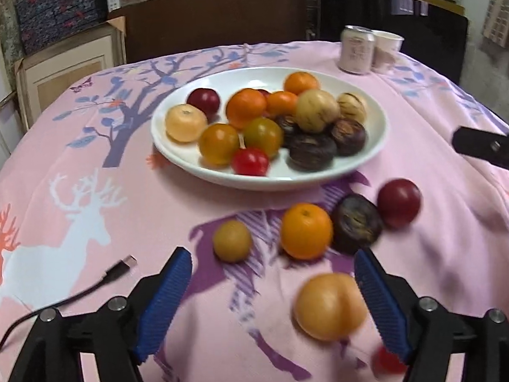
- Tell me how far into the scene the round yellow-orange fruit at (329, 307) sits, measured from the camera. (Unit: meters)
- 0.128 m
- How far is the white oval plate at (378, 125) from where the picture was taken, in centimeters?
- 25.4 cm
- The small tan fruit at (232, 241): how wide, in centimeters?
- 2.7 cm
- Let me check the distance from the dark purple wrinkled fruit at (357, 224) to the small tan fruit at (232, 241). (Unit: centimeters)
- 8.8 cm
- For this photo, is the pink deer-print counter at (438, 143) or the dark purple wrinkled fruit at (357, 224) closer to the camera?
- the dark purple wrinkled fruit
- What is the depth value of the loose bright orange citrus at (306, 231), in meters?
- 0.162 m
